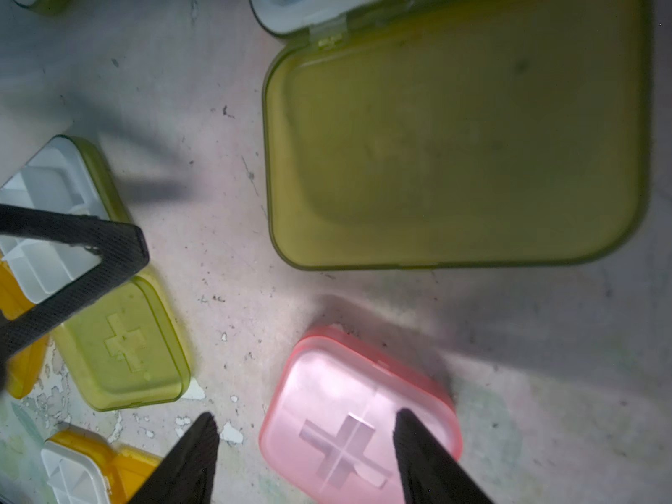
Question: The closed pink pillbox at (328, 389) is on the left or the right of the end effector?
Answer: right

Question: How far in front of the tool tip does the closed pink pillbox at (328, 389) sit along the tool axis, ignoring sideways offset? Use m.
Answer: roughly 0.018 m

